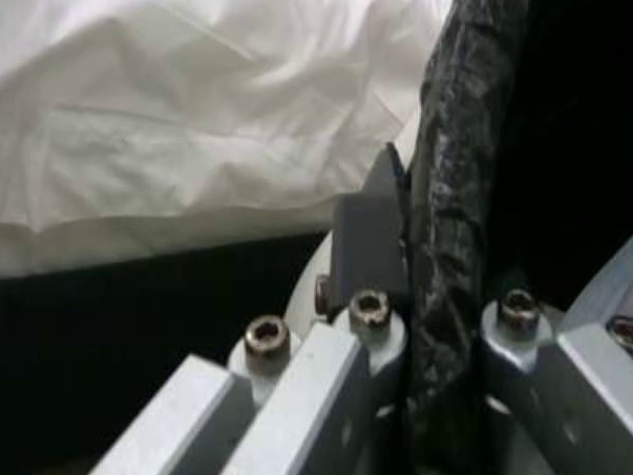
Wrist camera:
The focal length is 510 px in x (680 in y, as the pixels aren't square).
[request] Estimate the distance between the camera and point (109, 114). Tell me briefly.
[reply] I'd estimate 313 mm.
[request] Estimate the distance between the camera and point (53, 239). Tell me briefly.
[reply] It's 345 mm away.
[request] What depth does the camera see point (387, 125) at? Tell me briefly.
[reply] Depth: 434 mm.
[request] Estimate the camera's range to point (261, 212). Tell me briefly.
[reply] 407 mm, roughly.
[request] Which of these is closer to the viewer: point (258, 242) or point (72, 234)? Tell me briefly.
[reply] Point (72, 234), I think.
